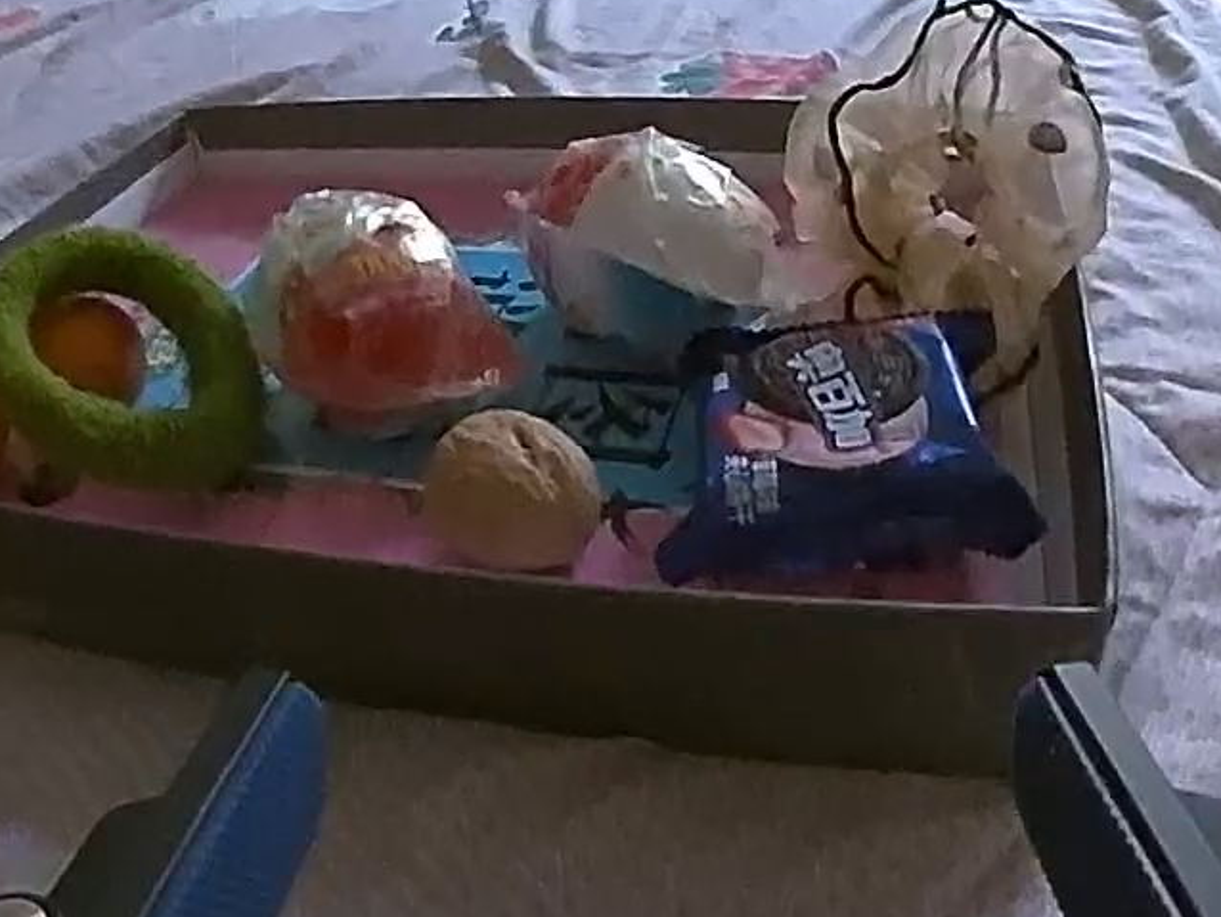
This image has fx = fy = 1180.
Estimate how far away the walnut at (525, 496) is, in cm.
22.1
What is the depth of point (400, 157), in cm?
39.4
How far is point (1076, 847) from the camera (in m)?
0.092
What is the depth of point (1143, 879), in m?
0.079
